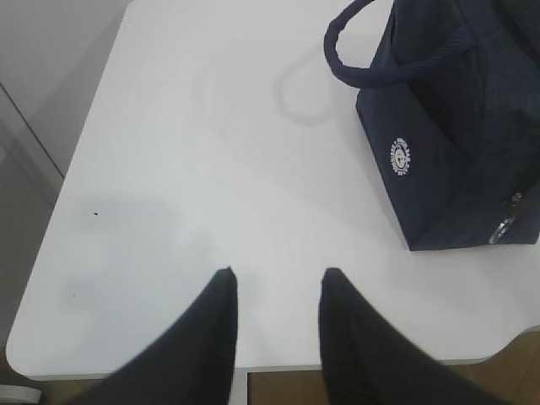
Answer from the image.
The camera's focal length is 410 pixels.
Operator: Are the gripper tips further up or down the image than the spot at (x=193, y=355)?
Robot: up
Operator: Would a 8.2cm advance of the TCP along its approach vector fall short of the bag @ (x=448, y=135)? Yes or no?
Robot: yes
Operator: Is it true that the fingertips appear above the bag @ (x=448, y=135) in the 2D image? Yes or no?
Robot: no
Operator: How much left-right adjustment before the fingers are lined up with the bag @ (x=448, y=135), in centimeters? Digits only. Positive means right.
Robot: 12
